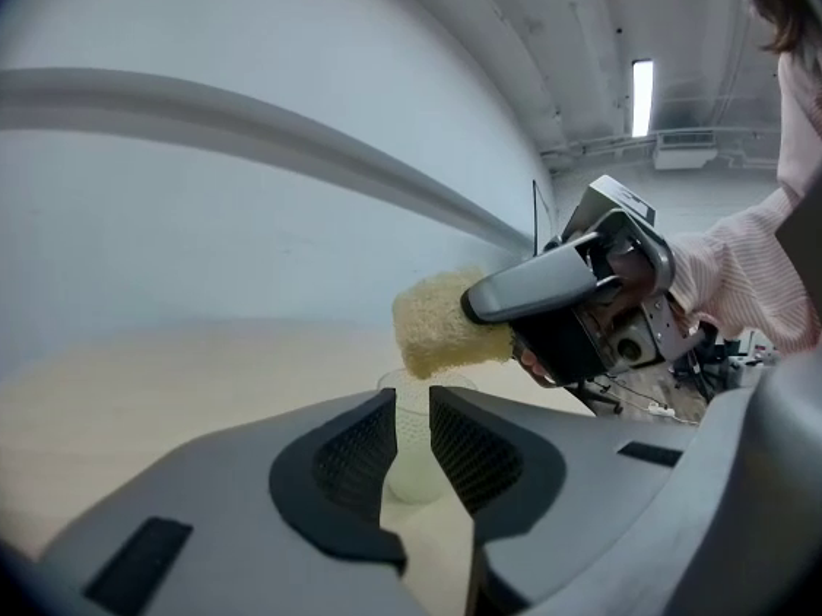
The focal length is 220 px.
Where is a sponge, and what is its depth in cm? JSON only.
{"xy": [437, 339], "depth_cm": 12.6}
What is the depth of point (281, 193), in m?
0.702
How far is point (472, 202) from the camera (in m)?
1.328
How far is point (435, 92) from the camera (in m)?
1.067
